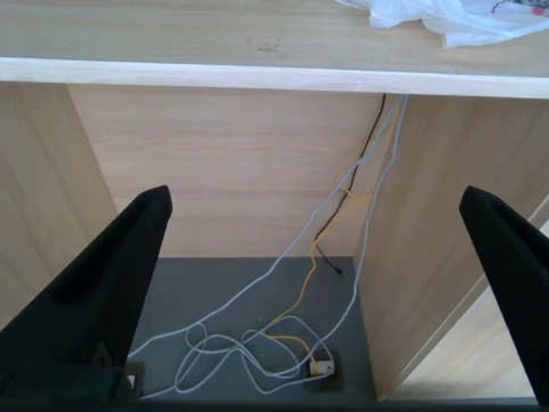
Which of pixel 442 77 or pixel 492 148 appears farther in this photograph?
pixel 492 148

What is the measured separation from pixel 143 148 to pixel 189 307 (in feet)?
1.69

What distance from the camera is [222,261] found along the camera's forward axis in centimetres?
132.6

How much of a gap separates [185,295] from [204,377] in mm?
258

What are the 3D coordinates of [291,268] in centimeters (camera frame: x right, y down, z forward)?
(6.0, 21.1, 130.6)

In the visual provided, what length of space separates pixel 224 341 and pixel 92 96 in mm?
744

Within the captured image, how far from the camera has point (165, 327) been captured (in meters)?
1.17

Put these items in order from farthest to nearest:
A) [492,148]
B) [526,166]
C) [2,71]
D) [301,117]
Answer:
[301,117] > [492,148] > [526,166] > [2,71]

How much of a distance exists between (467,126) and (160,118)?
0.66m

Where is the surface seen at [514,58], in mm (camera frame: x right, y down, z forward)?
(198, -121, 311)

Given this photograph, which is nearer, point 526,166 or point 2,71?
point 2,71

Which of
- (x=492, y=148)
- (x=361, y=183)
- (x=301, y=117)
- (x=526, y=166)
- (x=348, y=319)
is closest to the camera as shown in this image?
(x=526, y=166)

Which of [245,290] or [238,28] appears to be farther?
[245,290]

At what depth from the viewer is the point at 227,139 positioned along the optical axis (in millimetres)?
971

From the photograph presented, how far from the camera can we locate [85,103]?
0.90m

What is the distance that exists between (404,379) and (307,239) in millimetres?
524

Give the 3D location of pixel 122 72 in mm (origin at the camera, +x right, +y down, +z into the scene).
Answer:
(-106, -94, 279)

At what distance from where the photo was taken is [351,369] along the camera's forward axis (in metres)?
1.11

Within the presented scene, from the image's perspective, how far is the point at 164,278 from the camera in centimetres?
128.4

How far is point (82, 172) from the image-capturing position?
943mm

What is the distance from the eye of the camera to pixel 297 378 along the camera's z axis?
42.89 inches

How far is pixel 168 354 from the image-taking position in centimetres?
112.8

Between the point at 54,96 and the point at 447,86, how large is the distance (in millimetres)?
802
